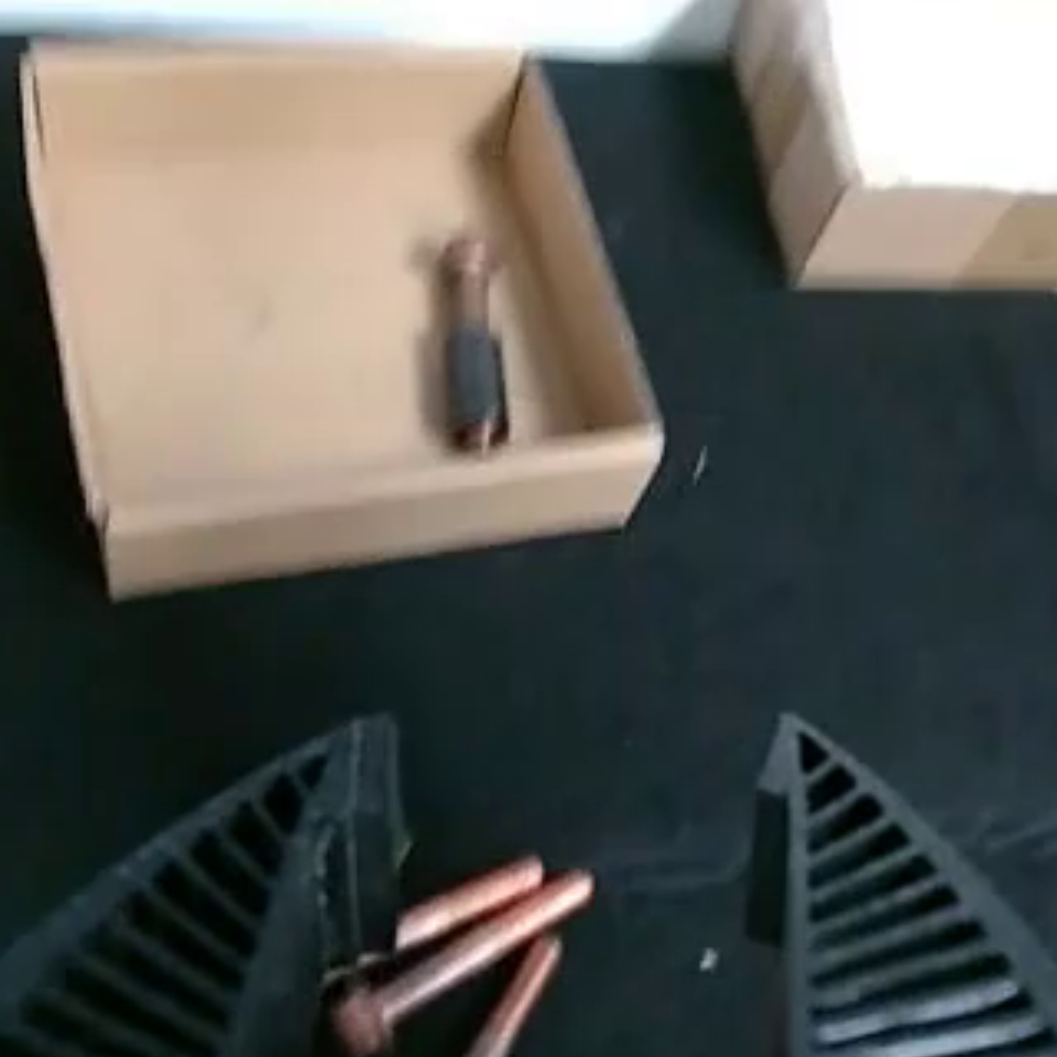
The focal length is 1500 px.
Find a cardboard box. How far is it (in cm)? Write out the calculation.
Pixel: (246, 282)
Edge pixels: (307, 46), (380, 560)
Size in pixels = sqrt((380 - 307)**2 + (560 - 46)**2) = 519 px
Real size ~ 15.2 cm
Depth = focal length * real size / size in pixels = 1500 * 15.2 / 519 = 43.9 cm
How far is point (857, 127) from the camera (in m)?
0.466
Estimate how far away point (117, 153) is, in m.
0.439
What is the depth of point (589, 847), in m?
0.385
